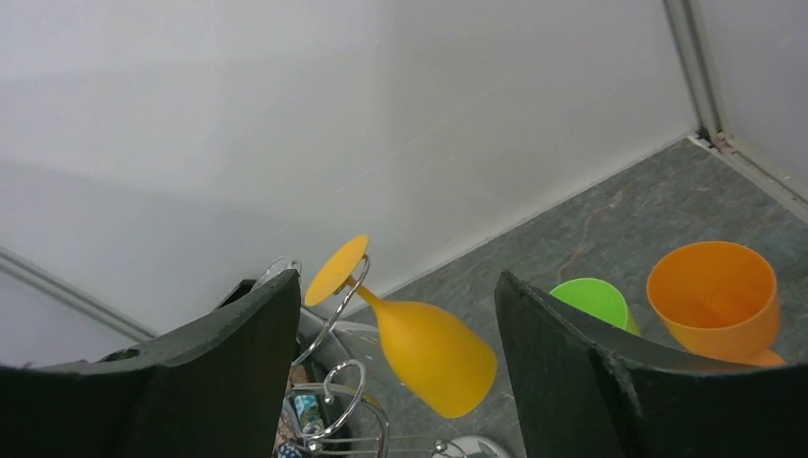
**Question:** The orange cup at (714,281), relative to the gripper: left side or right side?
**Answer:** right

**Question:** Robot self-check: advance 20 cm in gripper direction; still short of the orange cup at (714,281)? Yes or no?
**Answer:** No

